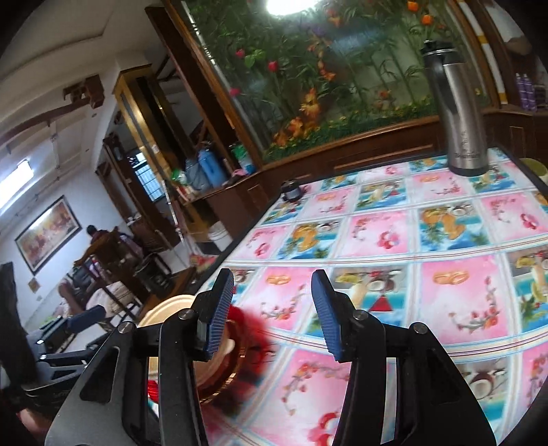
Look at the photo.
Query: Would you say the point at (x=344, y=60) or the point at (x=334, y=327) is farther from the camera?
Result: Probably the point at (x=344, y=60).
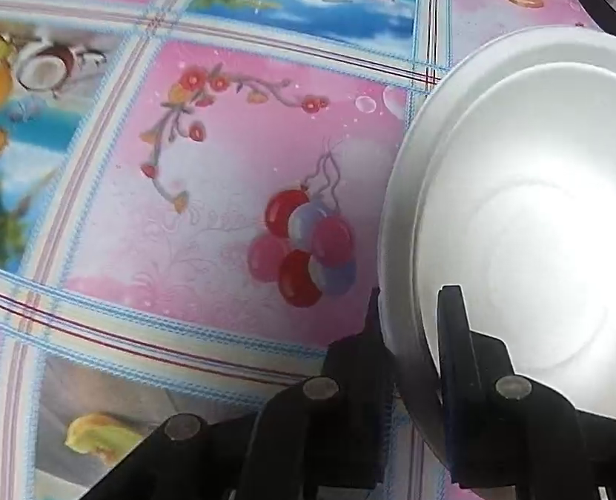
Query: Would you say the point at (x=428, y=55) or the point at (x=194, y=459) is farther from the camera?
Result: Probably the point at (x=428, y=55).
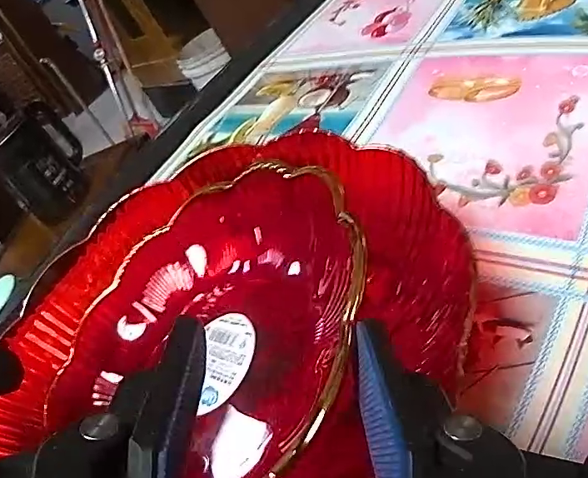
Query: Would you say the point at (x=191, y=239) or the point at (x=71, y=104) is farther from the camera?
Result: Probably the point at (x=71, y=104).
